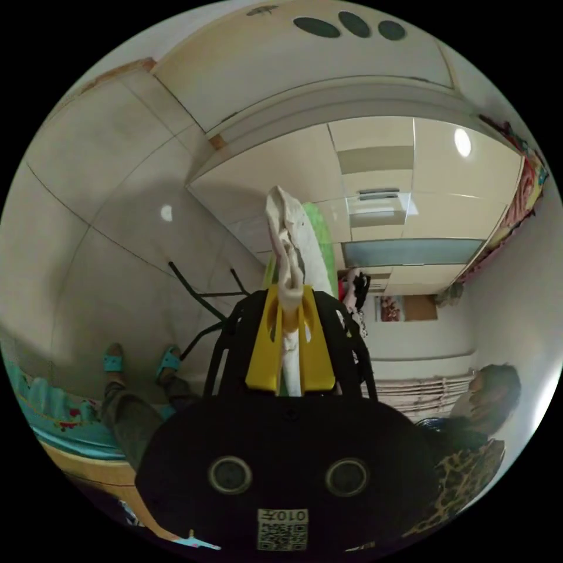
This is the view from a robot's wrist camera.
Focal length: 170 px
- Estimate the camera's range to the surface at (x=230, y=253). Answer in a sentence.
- The camera depth at the surface at (x=230, y=253) is 4.8 ft.
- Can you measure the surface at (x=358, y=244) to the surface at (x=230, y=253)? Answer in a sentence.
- The direct distance between the surface at (x=358, y=244) and the surface at (x=230, y=253) works out to 3.9 ft.
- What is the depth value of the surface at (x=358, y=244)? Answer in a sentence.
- From where the picture was taken, the surface at (x=358, y=244) is about 4.6 ft away.
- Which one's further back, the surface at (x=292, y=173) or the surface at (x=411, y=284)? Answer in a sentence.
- Of the surface at (x=292, y=173) and the surface at (x=411, y=284), the one with the larger depth is the surface at (x=411, y=284).
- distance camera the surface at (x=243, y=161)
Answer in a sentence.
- The distance from the camera to the surface at (x=243, y=161) is 2.5 ft.
